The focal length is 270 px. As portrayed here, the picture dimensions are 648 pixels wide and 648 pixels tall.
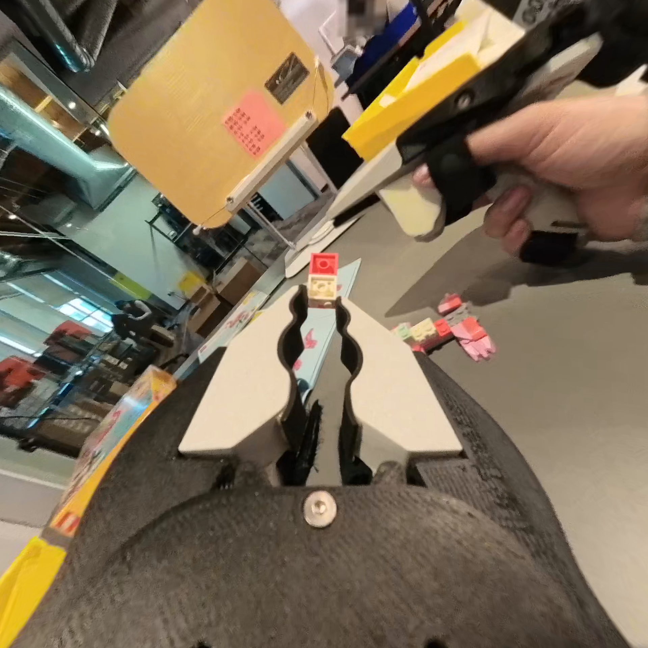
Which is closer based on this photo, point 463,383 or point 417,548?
point 417,548

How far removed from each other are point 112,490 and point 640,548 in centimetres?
16.8

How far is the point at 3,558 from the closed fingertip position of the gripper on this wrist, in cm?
375.5

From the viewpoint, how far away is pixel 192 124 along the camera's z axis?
0.45 metres

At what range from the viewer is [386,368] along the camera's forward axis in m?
0.09

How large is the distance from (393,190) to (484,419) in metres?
0.15

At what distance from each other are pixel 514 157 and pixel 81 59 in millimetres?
3854

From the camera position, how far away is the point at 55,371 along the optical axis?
334.3 cm

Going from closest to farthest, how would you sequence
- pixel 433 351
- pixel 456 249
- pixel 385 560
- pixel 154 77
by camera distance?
pixel 385 560 < pixel 433 351 < pixel 456 249 < pixel 154 77

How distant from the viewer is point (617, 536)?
0.10 m

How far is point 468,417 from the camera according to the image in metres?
0.07

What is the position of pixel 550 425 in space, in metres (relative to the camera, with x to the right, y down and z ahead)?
(0.112, 0.050, 0.134)

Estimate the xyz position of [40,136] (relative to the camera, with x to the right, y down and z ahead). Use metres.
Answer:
(-3.401, -2.244, 3.260)

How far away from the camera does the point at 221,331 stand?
0.61 m

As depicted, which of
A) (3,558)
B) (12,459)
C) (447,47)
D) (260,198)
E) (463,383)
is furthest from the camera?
(260,198)

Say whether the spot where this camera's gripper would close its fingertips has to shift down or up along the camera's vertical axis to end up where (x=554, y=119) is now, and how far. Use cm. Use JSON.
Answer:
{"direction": "up", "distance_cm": 8.0}

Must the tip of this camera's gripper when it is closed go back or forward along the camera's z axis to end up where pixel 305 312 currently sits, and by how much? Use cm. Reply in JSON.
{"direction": "back", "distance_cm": 2.2}

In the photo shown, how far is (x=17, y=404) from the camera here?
278.8cm

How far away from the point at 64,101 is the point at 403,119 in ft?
12.51

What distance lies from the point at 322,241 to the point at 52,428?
381.3cm

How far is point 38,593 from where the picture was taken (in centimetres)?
19.7

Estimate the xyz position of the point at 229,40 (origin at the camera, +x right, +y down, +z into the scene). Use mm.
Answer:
(-149, -447, 429)

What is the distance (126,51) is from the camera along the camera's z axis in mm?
2880

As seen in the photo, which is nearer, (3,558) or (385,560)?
(385,560)

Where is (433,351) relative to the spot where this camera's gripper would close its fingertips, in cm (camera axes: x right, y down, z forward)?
(8.3, 3.6, 5.4)

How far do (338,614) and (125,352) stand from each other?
489.6cm

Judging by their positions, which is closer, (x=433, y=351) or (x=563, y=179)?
(x=563, y=179)
